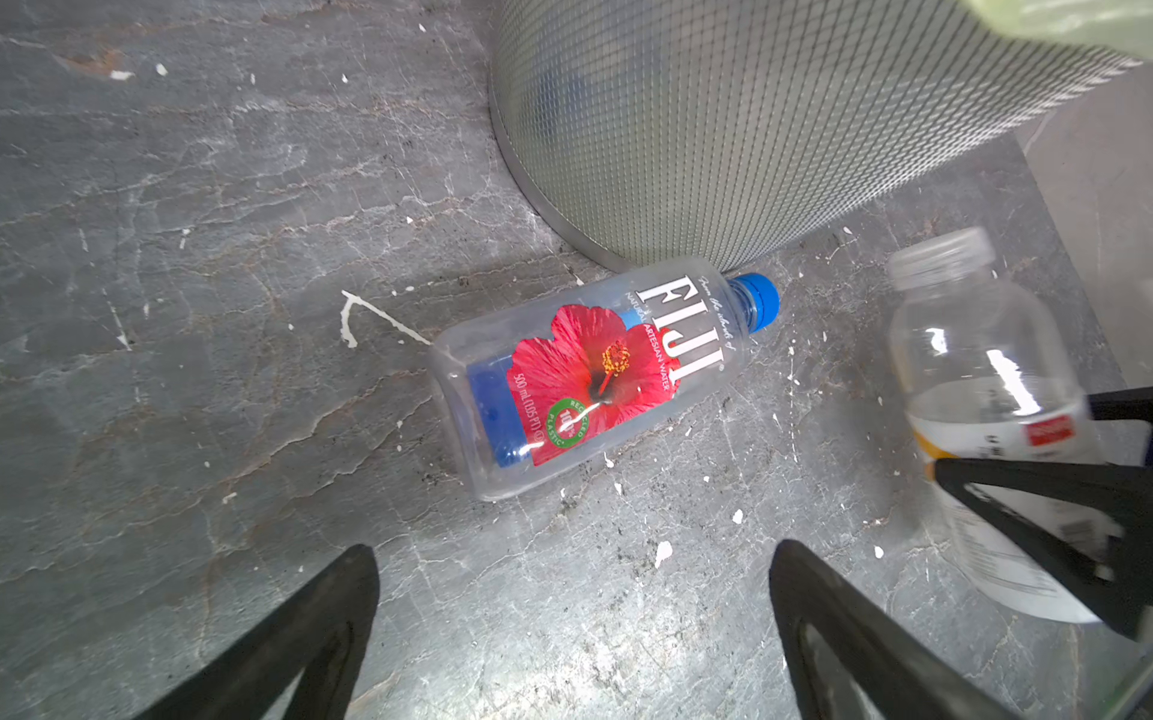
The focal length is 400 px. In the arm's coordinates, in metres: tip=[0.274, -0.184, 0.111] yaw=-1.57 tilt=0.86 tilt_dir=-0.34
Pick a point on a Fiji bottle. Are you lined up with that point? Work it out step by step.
Fiji bottle: at (594, 381)
Where the gripper would land if it went straight down: (498, 536)
Offset right in the image ≈ 0.018 m
Offset up in the image ≈ 0.053 m
Image right, in the arm's axes = (cos(yaw), sin(yaw)) = (cos(-1.57), sin(-1.57)) = (0.001, -1.000)
Image up, in the arm's axes = (-sin(yaw), cos(yaw)) = (1.000, 0.001)
Move = offset right × image right + offset up × image up = 0.018 × (0.001, -1.000) + 0.053 × (1.000, 0.001) = (0.053, -0.018) m
Target = tip + move = (0.274, -0.184) + (0.053, -0.018) = (0.327, -0.202) m
Distance to move = √(0.053² + (-0.018)²) = 0.056 m
Lined up (within 0.02 m)? 0.056 ≥ 0.02, so no
